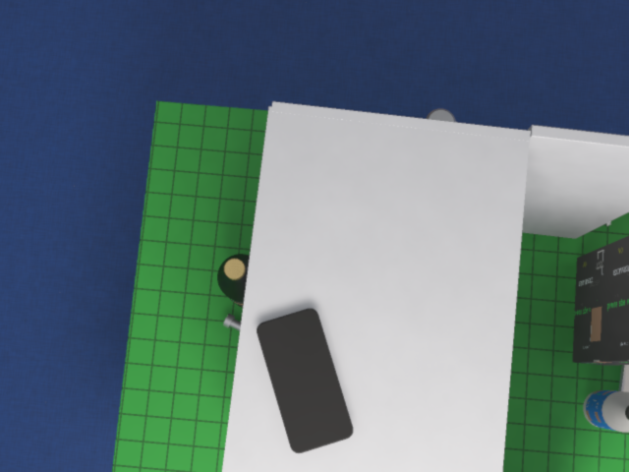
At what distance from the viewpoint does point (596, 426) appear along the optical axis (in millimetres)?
1560

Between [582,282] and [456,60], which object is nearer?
[582,282]

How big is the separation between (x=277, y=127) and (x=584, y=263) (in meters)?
0.780

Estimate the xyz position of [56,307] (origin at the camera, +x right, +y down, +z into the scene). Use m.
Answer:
(-0.671, 0.185, 2.275)

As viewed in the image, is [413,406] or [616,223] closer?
[413,406]

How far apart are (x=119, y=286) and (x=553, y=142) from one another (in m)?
1.505

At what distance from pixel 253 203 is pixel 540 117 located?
106.0 cm

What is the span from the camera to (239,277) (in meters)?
1.305

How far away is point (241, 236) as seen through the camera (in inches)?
63.62

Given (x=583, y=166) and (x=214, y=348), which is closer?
(x=583, y=166)

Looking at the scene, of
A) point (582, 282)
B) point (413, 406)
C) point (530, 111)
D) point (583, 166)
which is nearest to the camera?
point (413, 406)

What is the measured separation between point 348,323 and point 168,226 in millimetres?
718

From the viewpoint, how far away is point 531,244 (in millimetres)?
1616

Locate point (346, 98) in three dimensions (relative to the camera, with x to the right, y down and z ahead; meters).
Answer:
(0.086, -0.370, 2.363)

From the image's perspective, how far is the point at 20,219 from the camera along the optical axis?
2310mm

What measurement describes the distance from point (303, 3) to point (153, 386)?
4.130 ft

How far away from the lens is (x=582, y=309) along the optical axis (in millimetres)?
1551

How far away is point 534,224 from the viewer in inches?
60.24

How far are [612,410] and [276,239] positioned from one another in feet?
2.461

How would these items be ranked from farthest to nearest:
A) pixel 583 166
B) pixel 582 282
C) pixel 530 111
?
1. pixel 530 111
2. pixel 582 282
3. pixel 583 166

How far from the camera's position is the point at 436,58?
2.382m

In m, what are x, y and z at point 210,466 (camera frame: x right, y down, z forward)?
(-0.184, 0.409, 1.553)

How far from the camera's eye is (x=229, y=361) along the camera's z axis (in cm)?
158.1
